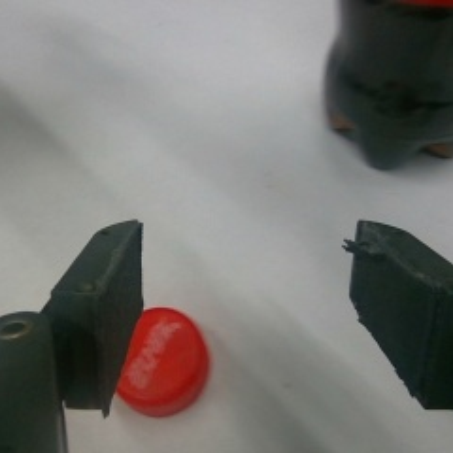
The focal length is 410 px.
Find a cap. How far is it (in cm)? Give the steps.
Location: (163, 359)
Opposite edges: (152, 415), (183, 314)
Size in pixels = √((183 - 152)² + (415 - 314)²) = 106 px
Physical size ≈ 3.0 cm
Distance = focal length · physical size / size in pixels = 410 · 3.0 / 106 = 11.6 cm
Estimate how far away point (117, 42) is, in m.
0.235
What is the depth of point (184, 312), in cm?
13.6
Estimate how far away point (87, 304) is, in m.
0.065
